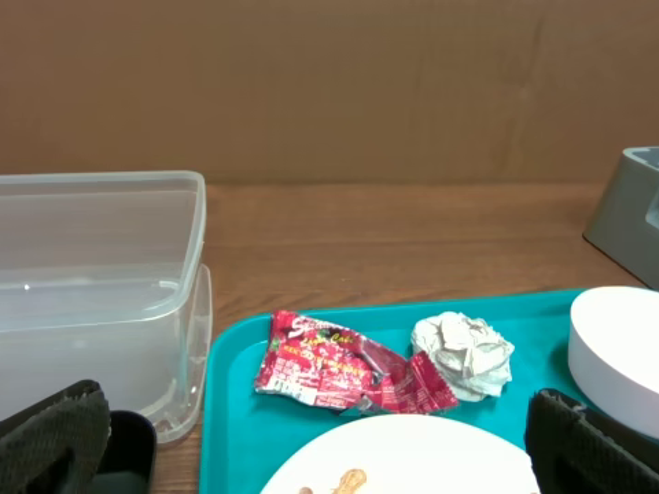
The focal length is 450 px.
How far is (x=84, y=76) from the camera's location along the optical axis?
532mm

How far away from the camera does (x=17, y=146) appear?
565mm

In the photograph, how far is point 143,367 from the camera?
0.233 meters

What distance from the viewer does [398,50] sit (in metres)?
0.551

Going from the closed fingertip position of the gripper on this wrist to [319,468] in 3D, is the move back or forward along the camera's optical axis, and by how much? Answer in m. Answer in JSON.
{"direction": "forward", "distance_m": 0.151}

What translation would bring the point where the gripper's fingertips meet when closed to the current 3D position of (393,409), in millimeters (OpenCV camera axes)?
(43, 68, 186)

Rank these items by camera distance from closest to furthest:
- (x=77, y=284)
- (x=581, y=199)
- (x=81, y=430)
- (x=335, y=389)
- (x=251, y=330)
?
(x=81, y=430)
(x=335, y=389)
(x=251, y=330)
(x=77, y=284)
(x=581, y=199)

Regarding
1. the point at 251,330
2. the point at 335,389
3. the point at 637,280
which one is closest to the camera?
the point at 335,389

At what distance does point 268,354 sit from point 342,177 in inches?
14.65

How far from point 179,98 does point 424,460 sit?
496mm

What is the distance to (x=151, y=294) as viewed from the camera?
1.262 feet

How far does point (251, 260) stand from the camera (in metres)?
0.452

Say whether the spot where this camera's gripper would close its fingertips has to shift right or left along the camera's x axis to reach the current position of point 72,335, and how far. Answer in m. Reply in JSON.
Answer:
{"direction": "left", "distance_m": 0.123}

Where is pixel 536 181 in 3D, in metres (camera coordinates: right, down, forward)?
(0.305, -0.096, 0.665)

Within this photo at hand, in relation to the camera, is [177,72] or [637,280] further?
[177,72]

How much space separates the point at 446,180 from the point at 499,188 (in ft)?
0.240

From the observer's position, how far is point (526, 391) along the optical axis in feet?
1.037

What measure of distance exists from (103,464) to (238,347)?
0.375 ft

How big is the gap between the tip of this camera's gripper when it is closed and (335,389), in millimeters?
207

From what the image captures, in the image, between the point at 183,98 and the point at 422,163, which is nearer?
the point at 183,98

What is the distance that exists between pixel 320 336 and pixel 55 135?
18.63 inches

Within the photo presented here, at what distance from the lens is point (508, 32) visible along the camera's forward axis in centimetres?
55.4

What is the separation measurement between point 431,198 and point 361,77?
181 millimetres

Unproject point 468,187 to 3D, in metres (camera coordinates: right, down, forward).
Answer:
(0.198, -0.085, 0.638)

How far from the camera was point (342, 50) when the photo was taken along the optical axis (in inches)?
21.44

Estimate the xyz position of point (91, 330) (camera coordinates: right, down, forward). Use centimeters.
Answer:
(-11.6, 4.1, 21.4)

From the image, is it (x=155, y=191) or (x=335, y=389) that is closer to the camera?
(x=335, y=389)
